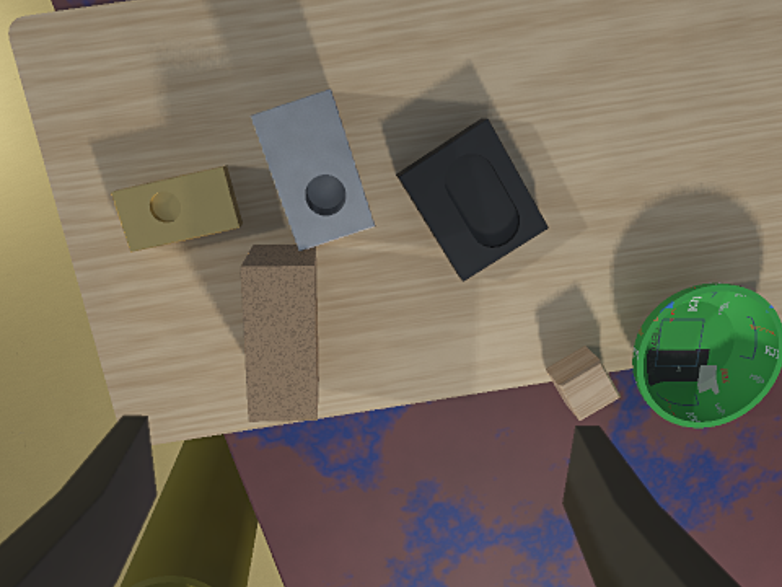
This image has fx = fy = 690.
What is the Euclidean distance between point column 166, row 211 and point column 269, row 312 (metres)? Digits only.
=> 0.09
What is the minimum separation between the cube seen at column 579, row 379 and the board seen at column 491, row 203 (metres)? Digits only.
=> 0.09
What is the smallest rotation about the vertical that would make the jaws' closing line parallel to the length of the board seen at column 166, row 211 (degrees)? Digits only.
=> 14
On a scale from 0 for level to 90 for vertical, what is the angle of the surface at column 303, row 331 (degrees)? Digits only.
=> 0
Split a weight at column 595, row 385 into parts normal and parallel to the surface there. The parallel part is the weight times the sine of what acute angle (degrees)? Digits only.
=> 0
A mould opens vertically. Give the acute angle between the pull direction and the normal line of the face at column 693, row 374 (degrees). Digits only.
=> 0
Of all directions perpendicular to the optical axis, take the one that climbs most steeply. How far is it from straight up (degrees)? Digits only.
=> 75
